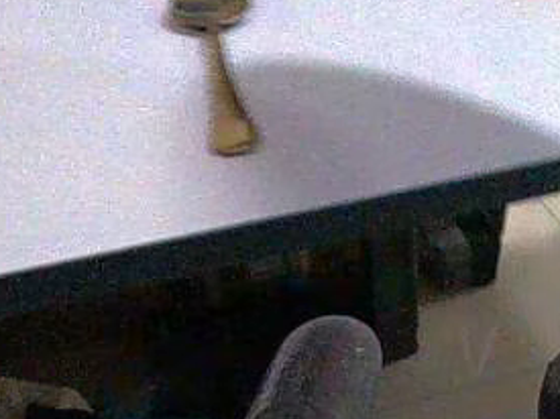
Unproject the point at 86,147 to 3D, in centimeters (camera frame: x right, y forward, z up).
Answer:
(-7.8, 36.0, 2.4)

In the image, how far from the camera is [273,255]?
290 mm

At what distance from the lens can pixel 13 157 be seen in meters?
0.36

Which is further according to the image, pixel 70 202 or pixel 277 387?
pixel 70 202

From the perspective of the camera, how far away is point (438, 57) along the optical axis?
1.314ft

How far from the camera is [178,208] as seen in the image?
312 mm

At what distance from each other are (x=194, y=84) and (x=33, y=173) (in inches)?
3.57

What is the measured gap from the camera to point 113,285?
0.29 metres

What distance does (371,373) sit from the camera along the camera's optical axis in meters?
0.10

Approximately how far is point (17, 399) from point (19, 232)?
24.59 inches

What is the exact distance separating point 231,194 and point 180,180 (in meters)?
0.02

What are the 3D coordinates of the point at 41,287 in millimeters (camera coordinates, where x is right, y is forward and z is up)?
(-79, 291, -27)

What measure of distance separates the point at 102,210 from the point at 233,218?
0.164 feet

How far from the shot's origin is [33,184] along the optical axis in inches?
13.31

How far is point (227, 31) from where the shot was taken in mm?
451

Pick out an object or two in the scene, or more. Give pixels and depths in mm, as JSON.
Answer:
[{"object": "spoon", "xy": [216, 66], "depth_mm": 411}]

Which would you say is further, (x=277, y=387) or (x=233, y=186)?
(x=233, y=186)
